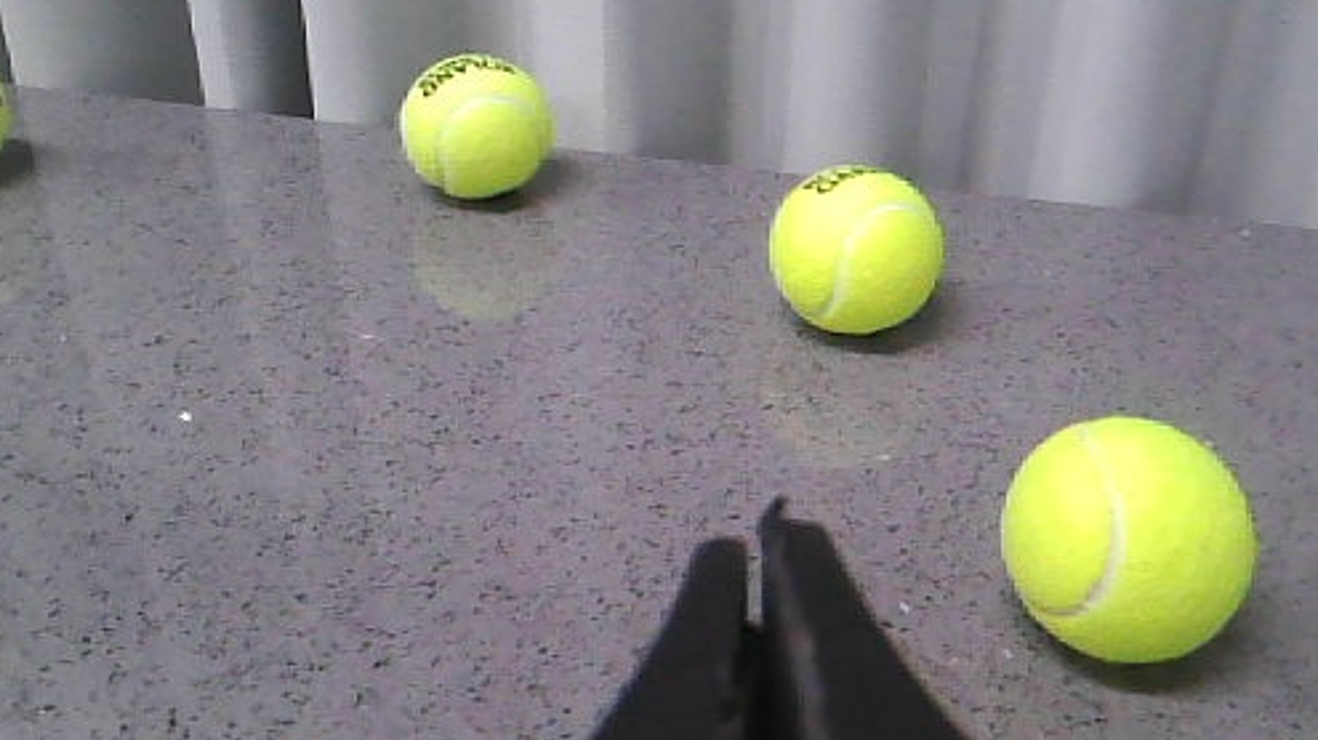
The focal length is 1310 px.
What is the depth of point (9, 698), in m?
0.35
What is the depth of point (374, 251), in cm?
57.2
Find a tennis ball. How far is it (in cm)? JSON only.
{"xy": [1130, 539], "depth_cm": 34.3}
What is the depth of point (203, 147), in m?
0.66
